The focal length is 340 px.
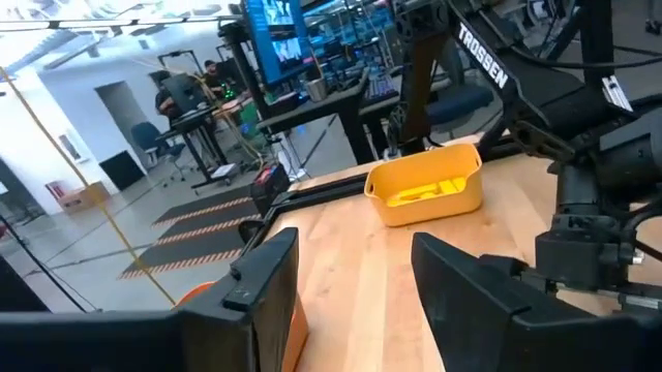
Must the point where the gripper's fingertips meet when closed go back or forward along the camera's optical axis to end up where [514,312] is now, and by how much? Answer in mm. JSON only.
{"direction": "back", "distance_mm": 50}

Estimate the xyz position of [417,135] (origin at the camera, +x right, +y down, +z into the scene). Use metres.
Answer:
(0.181, -0.116, 0.727)

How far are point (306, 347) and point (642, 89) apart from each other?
3340 millimetres

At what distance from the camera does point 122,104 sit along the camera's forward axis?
17.747 feet

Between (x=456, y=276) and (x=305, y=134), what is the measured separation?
481.0 cm

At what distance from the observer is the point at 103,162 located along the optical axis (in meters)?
5.571

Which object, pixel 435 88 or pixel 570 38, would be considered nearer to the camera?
pixel 570 38

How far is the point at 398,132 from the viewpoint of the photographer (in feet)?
2.320

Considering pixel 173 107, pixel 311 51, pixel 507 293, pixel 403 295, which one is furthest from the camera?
pixel 173 107

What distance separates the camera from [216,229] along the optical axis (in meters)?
3.212

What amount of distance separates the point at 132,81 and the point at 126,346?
21.307 feet

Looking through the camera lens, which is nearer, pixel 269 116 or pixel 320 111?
pixel 320 111

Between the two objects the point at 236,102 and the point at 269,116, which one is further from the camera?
the point at 236,102

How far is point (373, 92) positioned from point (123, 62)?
549.7 cm

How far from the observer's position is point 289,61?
4.853 ft

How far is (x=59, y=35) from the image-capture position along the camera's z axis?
4.495 metres

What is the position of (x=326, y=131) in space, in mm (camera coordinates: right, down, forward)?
(-102, -790, 4603)

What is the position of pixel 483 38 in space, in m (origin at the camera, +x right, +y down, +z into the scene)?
(0.165, -0.167, 0.368)

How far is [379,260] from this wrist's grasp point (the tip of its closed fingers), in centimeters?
46.3

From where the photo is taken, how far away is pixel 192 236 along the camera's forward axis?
3299mm

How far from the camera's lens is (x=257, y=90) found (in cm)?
142.2

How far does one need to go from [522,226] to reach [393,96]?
890mm

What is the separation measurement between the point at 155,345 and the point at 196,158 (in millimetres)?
4808

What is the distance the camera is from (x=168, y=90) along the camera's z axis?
12.663 feet

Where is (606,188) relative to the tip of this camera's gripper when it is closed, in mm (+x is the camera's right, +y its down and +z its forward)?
(223, -20, 174)

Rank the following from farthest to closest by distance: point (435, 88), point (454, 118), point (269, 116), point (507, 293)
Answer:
1. point (454, 118)
2. point (269, 116)
3. point (435, 88)
4. point (507, 293)

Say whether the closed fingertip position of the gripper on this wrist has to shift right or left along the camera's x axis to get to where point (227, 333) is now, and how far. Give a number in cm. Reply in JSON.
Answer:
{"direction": "left", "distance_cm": 2.5}
